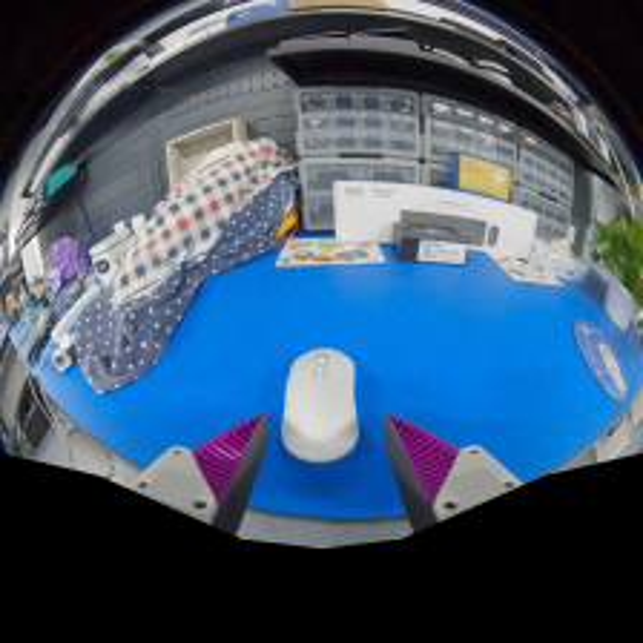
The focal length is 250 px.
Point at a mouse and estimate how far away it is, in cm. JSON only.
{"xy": [320, 414], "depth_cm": 19.0}
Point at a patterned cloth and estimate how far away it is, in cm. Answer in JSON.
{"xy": [116, 345], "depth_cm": 28.8}
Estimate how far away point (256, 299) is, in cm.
37.4
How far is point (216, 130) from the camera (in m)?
0.516
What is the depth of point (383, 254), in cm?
48.7
